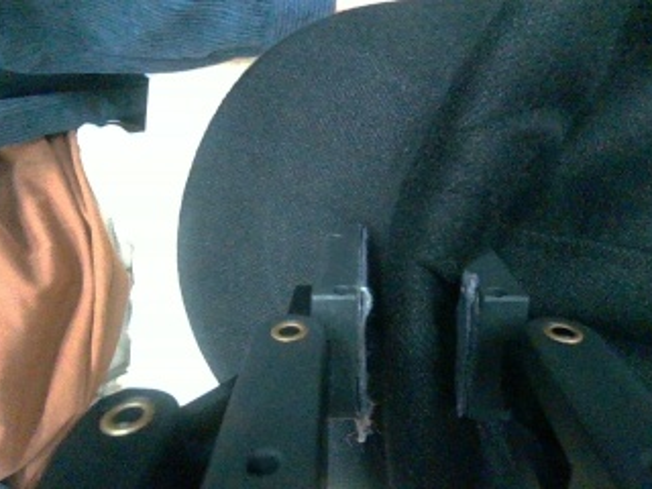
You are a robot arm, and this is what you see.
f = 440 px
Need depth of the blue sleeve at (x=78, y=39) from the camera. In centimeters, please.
approximately 31.7 centimeters

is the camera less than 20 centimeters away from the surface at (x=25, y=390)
no

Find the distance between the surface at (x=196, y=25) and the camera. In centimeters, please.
approximately 30.9 centimeters

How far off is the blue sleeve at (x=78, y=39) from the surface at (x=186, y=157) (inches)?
approximately 4.1 inches

